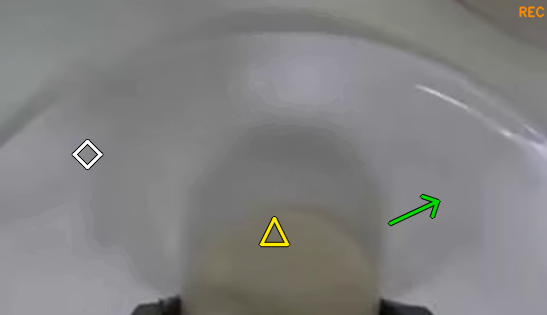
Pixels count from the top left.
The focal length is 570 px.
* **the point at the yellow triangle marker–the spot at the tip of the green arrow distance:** 7.0 cm
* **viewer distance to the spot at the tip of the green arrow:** 24.1 cm
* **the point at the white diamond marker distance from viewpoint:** 23.0 cm
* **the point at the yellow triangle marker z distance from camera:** 23.4 cm
